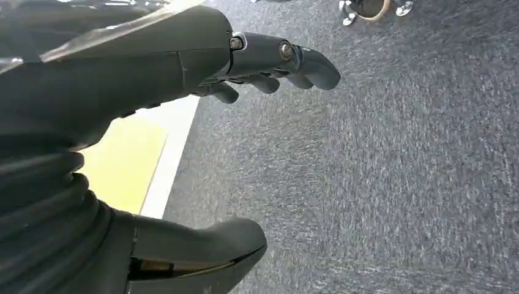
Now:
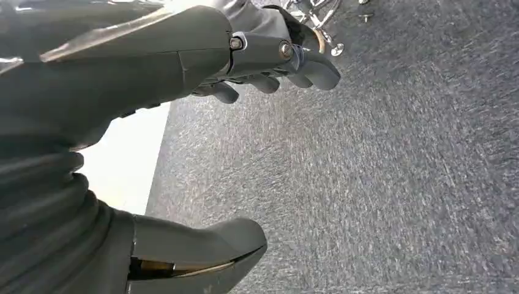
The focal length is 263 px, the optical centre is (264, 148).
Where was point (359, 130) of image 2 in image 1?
[410, 106]
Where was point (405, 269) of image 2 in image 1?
[429, 259]
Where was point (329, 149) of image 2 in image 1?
[373, 121]
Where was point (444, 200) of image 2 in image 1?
[493, 198]
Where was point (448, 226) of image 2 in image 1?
[491, 226]
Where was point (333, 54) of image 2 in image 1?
[398, 13]
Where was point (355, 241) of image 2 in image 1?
[382, 220]
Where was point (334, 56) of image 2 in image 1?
[398, 16]
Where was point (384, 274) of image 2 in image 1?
[405, 258]
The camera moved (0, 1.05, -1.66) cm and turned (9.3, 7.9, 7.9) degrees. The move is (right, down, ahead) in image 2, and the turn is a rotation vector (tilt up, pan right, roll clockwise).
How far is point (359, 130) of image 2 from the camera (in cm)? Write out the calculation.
In image 1: (410, 106)
Lens distortion: small
Corrected for the turn = (410, 106) rotated by (-9.3, -7.9, -7.9) degrees = (360, 135)
Parallax in y = 135 − 130 = 5 px, too small to triangulate
Depth by eye ≈ 70.7 cm
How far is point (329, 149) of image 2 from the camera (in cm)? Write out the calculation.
In image 1: (373, 121)
Lens distortion: small
Corrected for the turn = (373, 121) rotated by (-9.3, -7.9, -7.9) degrees = (330, 152)
Parallax in y = 152 − 149 = 3 px, too small to triangulate
Depth by eye ≈ 75.5 cm
